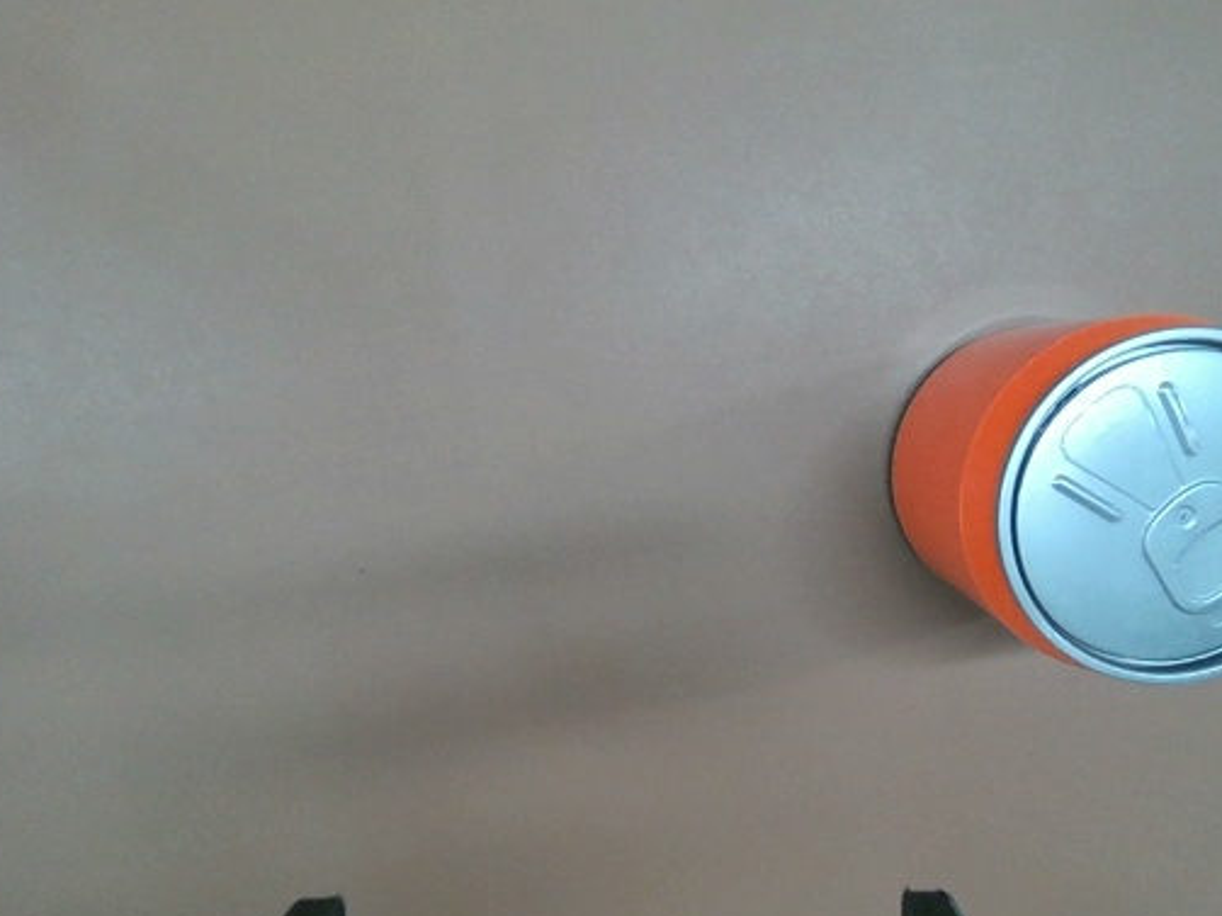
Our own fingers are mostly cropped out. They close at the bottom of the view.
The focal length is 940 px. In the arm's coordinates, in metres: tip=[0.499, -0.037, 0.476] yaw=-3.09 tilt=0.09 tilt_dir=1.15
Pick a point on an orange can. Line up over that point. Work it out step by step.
Orange can: pixel (1133, 487)
Spot straight below the gripper: (693, 517)
Gap right in the image ≈ 0.203 m
Gap up in the image ≈ 0.043 m
Image right, in the arm's axes = (cos(yaw), sin(yaw)) = (cos(-3.09), sin(-3.09)) = (-0.999, -0.052)
Image up, in the arm's axes = (-sin(yaw), cos(yaw)) = (0.052, -0.999)
Move = gap right × image right + gap up × image up = 0.203 × (-0.999, -0.052) + 0.043 × (0.052, -0.999) = (-0.201, -0.054) m
Goal = tip + move = (0.499, -0.037) + (-0.201, -0.054) = (0.298, -0.091) m
Length of the move = √((-0.201)² + (-0.054)²) = 0.208 m
Lined up already (within 0.02 m)? 0.208 ≥ 0.02, so no
